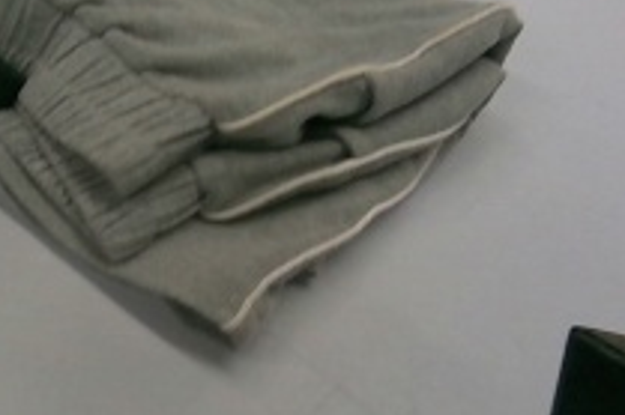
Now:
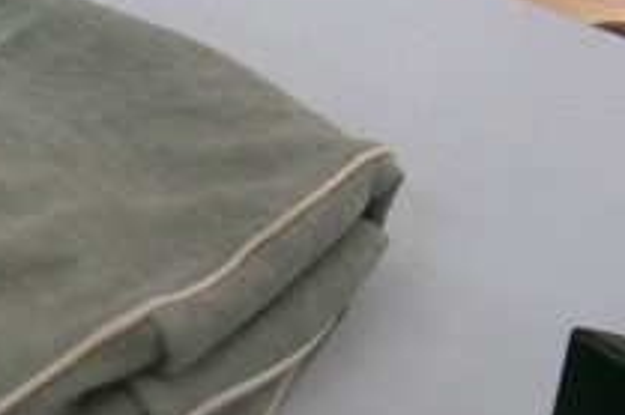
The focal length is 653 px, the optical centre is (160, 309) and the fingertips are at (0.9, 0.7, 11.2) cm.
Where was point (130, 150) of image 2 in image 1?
[317, 16]
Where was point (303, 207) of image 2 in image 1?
[463, 26]
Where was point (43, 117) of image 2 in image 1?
out of view
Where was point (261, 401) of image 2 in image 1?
[412, 167]
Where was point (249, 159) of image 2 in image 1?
[413, 13]
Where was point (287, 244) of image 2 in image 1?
[450, 48]
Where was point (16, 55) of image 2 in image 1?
out of view
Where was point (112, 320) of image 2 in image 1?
[340, 72]
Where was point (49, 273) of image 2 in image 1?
[276, 67]
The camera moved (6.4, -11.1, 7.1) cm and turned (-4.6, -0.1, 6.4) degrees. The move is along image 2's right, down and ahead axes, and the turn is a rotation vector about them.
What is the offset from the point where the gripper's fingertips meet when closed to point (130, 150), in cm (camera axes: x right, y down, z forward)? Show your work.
Match in image 1: (317, 16)
Lens distortion: small
Corrected for the turn = (317, 16) rotated by (4.6, 0.1, -6.4) degrees = (287, -66)
Shift in y = -66 - 150 = -216 px
Pixels from centre = -66 - 309 = -375 px
Depth = (focal length * move down - pixels from centre * move ahead) / shift = (653 * (-11.1) - (-375) * 7.1) / (-216) = (-7248.3 - (-2662.5)) / (-216) = -4585.8 / (-216) = 21.2 cm
Right of the camera = (x - centre x) * depth / focal length = (130 - 160) * 21.2 / 653 = -1.0 cm
Down from the camera = (y - centre y) * depth / focal length = (150 - 309) * 21.2 / 653 = -5.2 cm
Offset = (right, down, depth) - fingertips = (-1.0, -5.2, 21.2) - (0.9, 0.7, 11.2) = (-1.9, -5.9, 10.0) cm
Is that point where the fingertips would close? no
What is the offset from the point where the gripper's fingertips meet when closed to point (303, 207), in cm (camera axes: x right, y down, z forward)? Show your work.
Match in image 1: (463, 26)
Lens distortion: small
Corrected for the turn = (463, 26) rotated by (4.6, 0.1, -6.4) degrees = (439, -73)
Shift in y = -73 - 207 = -280 px
Pixels from centre = -73 - 309 = -382 px
Depth = (focal length * move down - pixels from centre * move ahead) / shift = (653 * (-11.1) - (-382) * 7.1) / (-280) = (-7248.3 - (-2712.2)) / (-280) = -4536.1 / (-280) = 16.2 cm
Right of the camera = (x - centre x) * depth / focal length = (303 - 160) * 16.2 / 653 = 3.5 cm
Down from the camera = (y - centre y) * depth / focal length = (207 - 309) * 16.2 / 653 = -2.5 cm
Offset = (right, down, depth) - fingertips = (3.5, -2.5, 16.2) - (0.9, 0.7, 11.2) = (2.6, -3.2, 5.0) cm
Is that point where the fingertips would close? no
